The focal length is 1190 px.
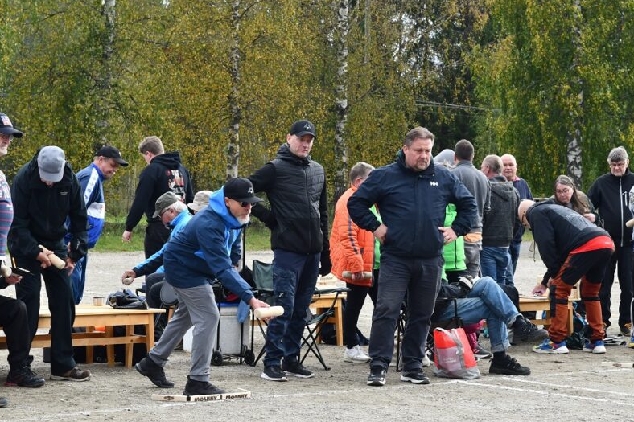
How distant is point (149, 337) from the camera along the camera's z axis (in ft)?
33.8

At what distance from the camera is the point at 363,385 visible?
9.45m

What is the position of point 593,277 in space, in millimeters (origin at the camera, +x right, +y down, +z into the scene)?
(2622, 634, 11281)

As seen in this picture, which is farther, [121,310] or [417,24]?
[417,24]

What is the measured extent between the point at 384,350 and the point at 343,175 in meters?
22.4

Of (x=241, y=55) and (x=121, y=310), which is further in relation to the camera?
(x=241, y=55)

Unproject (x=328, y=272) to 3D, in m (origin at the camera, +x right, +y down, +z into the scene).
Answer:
(0.10, 0.53, 10.24)

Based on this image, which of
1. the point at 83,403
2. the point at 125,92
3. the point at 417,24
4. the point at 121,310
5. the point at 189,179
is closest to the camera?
the point at 83,403

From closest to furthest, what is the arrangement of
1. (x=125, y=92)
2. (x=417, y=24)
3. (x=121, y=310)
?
(x=121, y=310), (x=125, y=92), (x=417, y=24)

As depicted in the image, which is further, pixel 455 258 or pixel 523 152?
pixel 523 152

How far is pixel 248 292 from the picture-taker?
8.04m

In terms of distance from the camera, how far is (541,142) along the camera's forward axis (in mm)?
29426

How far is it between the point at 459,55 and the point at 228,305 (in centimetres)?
3122

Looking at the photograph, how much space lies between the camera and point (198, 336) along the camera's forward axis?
846 cm

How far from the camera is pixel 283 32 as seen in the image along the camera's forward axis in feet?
97.1

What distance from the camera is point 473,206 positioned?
31.6 ft

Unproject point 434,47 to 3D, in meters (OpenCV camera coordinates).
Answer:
(3.97, -5.50, 40.11)

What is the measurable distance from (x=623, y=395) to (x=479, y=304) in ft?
5.15

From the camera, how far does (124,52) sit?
29.3 meters

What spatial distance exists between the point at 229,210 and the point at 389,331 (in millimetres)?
1959

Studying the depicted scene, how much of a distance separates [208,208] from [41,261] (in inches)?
60.9

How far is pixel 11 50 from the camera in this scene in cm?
2860

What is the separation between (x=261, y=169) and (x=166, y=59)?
67.9ft
